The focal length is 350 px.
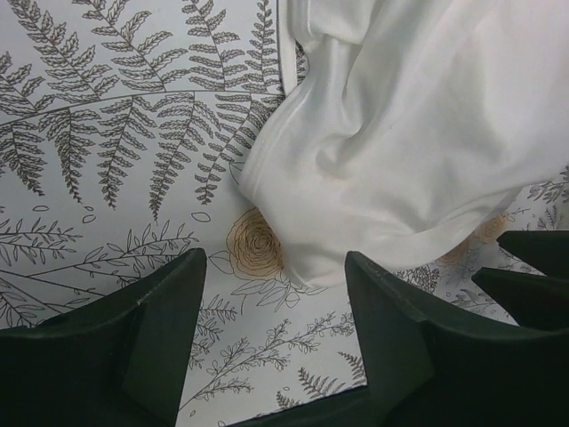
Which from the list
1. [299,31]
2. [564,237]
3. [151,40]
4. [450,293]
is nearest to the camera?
[151,40]

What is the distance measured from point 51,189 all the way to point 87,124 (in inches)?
1.12

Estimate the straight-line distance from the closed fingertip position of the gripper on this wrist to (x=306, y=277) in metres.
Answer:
0.040

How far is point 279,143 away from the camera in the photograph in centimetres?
15.6

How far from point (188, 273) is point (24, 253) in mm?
67

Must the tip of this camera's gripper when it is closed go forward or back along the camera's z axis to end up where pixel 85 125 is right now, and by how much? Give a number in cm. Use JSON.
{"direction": "back", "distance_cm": 1.8}

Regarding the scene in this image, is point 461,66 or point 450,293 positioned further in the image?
point 450,293

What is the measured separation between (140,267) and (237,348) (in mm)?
73

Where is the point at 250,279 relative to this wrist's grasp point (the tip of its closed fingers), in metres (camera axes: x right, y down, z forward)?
(-0.013, 0.015, 0.033)

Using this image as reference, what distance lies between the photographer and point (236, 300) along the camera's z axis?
7.15 inches

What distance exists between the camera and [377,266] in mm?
122

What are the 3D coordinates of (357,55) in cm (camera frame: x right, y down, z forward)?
(3.7, -7.3, 15.8)

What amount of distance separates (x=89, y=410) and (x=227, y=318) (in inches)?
4.70

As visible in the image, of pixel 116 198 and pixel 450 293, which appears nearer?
pixel 116 198

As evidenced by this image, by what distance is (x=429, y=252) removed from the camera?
0.204 meters

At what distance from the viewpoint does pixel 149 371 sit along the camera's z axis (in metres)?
0.088

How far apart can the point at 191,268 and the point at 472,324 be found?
0.093m

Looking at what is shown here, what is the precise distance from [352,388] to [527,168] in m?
0.178

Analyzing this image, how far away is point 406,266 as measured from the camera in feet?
0.662

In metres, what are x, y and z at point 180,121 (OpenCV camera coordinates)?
(-0.040, -0.040, 0.146)

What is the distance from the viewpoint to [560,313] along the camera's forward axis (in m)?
0.191

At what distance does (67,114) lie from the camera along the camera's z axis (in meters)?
0.128

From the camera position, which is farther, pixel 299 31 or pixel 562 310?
pixel 562 310

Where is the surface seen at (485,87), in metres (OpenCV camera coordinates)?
(0.102, -0.063, 0.168)

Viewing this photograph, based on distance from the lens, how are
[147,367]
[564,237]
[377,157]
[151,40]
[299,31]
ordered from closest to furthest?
[147,367], [151,40], [299,31], [377,157], [564,237]

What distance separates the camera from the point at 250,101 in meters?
0.156

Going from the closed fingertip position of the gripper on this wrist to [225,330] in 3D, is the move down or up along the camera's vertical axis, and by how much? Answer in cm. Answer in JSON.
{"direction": "down", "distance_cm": 4.2}
